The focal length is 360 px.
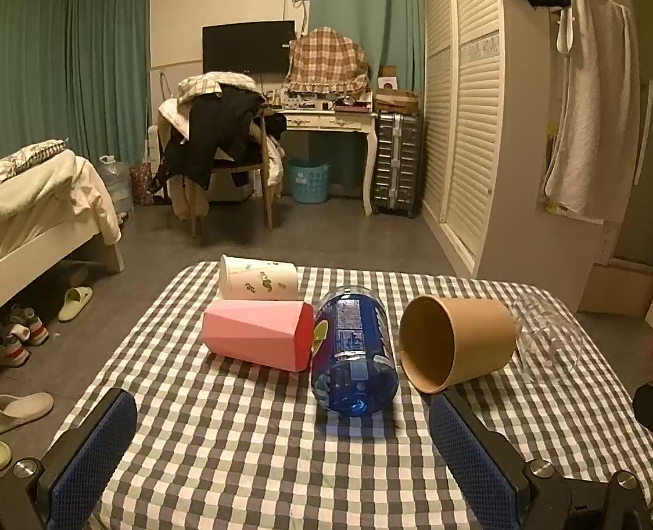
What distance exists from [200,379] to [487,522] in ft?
0.93

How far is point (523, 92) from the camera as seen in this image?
1.06 metres

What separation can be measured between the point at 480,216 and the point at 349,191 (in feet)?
4.71

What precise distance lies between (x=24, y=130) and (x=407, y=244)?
3261 mm

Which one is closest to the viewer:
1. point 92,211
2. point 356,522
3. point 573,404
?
point 356,522

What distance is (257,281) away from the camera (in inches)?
14.76

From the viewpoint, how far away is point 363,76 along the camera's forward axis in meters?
2.39

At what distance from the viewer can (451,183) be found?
195.7 cm

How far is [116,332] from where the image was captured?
1133 millimetres

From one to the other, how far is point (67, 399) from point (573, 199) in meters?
1.92

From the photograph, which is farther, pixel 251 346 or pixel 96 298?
pixel 96 298

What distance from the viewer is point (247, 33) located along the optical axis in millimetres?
2321

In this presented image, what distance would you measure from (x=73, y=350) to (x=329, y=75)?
7.679 ft

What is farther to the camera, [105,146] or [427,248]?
[105,146]

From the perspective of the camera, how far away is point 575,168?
111.2cm

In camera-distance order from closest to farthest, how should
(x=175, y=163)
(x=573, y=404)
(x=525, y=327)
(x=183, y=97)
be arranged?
(x=573, y=404)
(x=525, y=327)
(x=183, y=97)
(x=175, y=163)

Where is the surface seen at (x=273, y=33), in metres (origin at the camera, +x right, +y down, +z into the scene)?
(-0.347, -1.791, 2.319)

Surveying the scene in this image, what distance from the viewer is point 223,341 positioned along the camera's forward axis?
1.019 feet

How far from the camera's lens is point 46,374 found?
0.88 metres

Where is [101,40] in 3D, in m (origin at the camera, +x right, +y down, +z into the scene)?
(-2.021, -2.215, 2.405)

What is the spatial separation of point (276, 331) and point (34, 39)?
3.67 m

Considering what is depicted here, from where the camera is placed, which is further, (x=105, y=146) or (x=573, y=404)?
(x=105, y=146)

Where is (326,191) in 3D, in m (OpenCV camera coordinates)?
(0.004, -0.560, 2.684)
